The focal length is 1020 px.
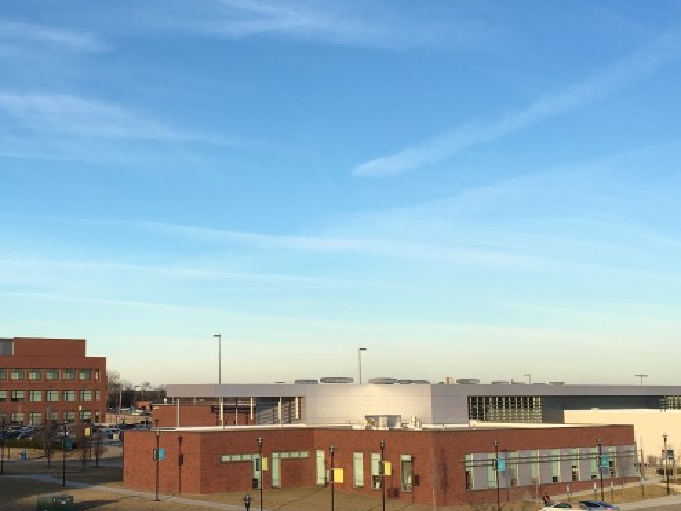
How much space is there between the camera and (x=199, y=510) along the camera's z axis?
71.9 meters

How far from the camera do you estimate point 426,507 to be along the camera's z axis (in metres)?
77.4

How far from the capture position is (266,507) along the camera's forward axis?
75.6 m

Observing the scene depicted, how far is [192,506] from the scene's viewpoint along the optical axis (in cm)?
7406

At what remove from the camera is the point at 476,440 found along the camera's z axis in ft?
264

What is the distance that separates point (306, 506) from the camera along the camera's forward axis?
251ft

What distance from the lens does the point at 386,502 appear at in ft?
262

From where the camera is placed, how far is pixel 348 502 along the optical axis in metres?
79.4

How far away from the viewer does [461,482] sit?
79.3 metres
